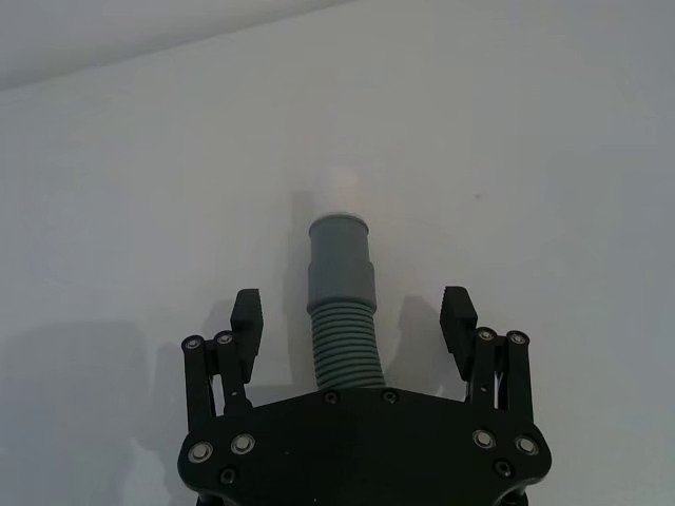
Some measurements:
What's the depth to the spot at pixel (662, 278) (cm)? 18.7 cm.
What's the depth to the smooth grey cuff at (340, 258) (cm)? 16.6 cm.
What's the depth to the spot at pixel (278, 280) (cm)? 20.8 cm.
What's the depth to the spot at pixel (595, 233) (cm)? 20.3 cm.
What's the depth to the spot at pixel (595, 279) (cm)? 19.1 cm.
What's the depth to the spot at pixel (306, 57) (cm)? 29.1 cm.
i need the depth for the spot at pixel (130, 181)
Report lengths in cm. 25.1 cm.
